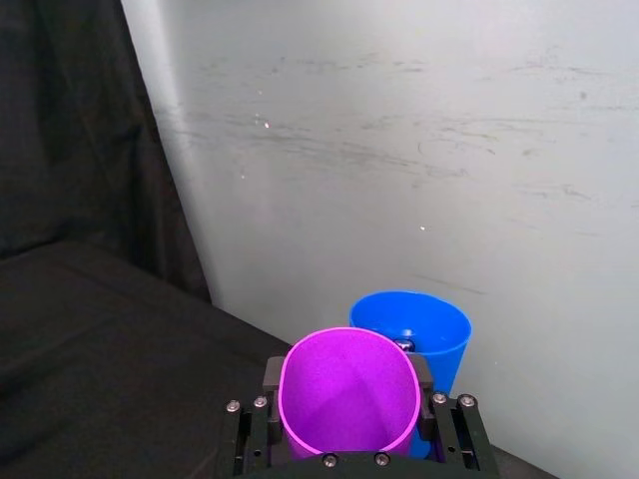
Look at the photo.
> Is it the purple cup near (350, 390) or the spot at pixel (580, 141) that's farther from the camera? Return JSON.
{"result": "spot at pixel (580, 141)"}
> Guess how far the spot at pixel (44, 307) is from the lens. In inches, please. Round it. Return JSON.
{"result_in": 21}
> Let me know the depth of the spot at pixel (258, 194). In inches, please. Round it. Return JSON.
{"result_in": 33}
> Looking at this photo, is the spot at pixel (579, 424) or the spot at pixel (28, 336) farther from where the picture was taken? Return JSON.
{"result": "spot at pixel (579, 424)"}
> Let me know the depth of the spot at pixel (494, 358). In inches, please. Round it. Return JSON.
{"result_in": 25}
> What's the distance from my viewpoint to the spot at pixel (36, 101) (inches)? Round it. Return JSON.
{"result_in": 25}
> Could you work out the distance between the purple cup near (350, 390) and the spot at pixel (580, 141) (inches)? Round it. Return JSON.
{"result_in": 18}
